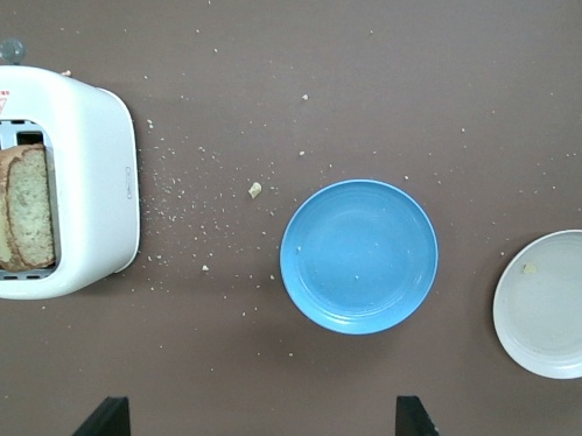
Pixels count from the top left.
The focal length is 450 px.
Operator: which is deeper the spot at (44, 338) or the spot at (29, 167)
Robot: spot at (44, 338)
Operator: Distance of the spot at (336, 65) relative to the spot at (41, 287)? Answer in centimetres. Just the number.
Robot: 41.2
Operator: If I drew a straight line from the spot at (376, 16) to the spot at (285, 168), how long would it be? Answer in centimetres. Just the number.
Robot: 21.4
